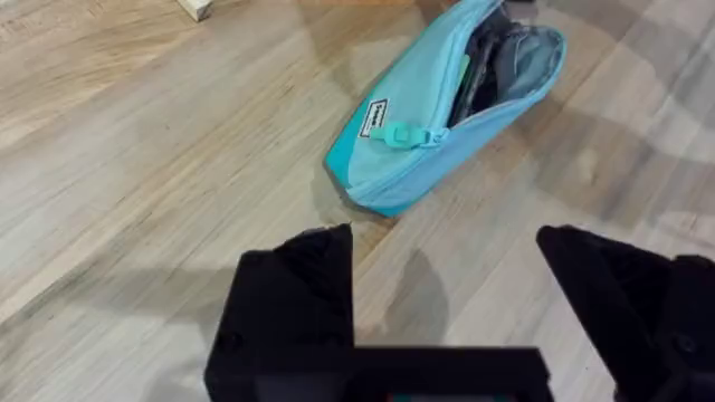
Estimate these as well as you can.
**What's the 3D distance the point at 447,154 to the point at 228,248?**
173 millimeters

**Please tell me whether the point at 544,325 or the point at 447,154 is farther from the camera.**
The point at 544,325

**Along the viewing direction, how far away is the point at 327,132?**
346 millimeters

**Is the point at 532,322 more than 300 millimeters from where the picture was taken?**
Yes

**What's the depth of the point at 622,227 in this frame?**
422 millimeters

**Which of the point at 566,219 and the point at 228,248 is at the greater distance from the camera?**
The point at 566,219

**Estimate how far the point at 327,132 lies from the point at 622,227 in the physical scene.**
321 millimeters

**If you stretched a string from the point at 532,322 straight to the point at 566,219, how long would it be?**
111 millimeters

